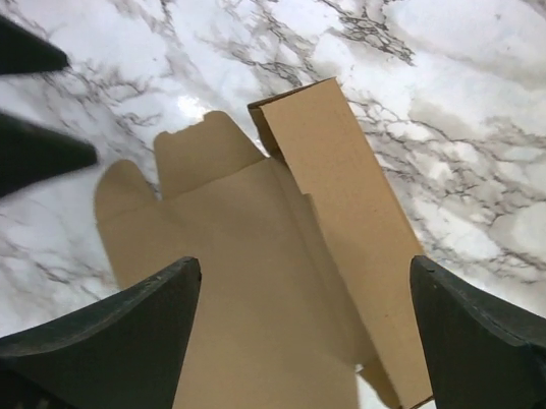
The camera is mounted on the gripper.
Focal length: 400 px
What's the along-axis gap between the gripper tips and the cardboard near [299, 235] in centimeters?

Roughly 10.3 centimetres

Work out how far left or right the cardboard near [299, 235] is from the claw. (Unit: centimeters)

Left: 0.8 centimetres

